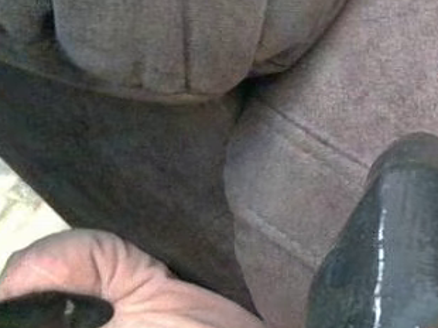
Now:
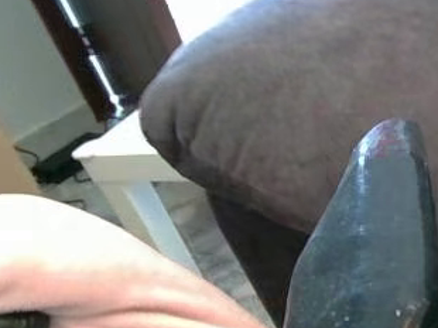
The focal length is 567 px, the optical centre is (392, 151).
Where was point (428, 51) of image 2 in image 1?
out of view
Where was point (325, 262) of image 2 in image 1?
on the gripper
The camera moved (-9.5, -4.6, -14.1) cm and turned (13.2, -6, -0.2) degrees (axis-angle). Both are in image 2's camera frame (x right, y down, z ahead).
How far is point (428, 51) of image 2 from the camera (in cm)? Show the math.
In image 1: out of view, so can't triangulate
Depth by eye ≈ 33.2 cm
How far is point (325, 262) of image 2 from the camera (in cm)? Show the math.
In image 1: it moves with the camera, so can't triangulate
Depth by eye ≈ 6.2 cm
